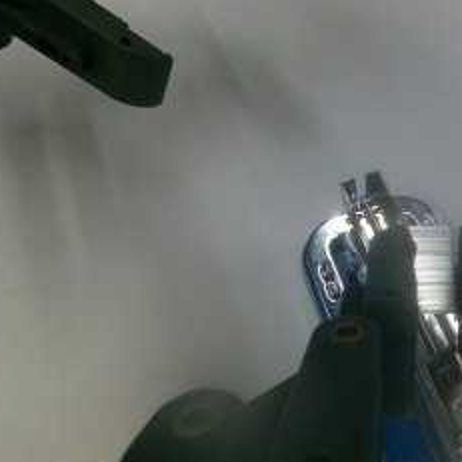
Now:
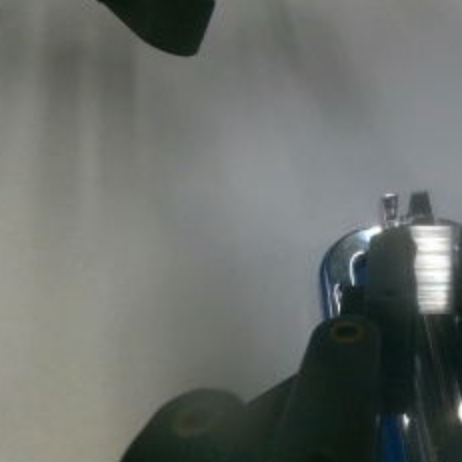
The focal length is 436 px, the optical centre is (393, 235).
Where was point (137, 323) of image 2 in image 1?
[145, 339]
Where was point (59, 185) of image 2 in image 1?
[45, 240]
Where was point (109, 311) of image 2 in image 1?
[117, 335]
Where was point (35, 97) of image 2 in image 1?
[4, 170]
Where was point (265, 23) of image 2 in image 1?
[205, 67]
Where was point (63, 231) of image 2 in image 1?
[58, 278]
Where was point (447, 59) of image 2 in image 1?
[373, 66]
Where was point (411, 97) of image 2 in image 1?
[348, 103]
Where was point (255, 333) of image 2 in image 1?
[254, 323]
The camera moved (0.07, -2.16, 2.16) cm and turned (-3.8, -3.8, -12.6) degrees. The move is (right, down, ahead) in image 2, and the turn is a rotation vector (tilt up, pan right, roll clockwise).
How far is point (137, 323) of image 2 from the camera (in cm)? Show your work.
Match in image 1: (145, 339)
Lens distortion: small
With the camera's turn undone = (145, 339) rotated by (3.8, 3.8, 12.6) degrees = (171, 255)
Disparity in y = 255 - 323 = -68 px
Pixels from centre = 255 - 235 = 20 px
Depth = (focal length * move down - pixels from centre * move ahead) / disparity = (436 * (-2.16) - 20 * 2.16) / (-68) = (-941.76 - 43.2) / (-68) = -984.96 / (-68) = 14.5 cm
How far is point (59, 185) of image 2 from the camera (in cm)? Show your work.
Match in image 1: (45, 240)
Lens distortion: small
With the camera's turn undone = (45, 240) rotated by (3.8, 3.8, 12.6) degrees = (98, 142)
Disparity in y = 142 - 185 = -43 px
Pixels from centre = 142 - 235 = -93 px
Depth = (focal length * move down - pixels from centre * move ahead) / disparity = (436 * (-2.16) - (-93) * 2.16) / (-43) = (-941.76 - (-200.88)) / (-43) = -740.88 / (-43) = 17.2 cm
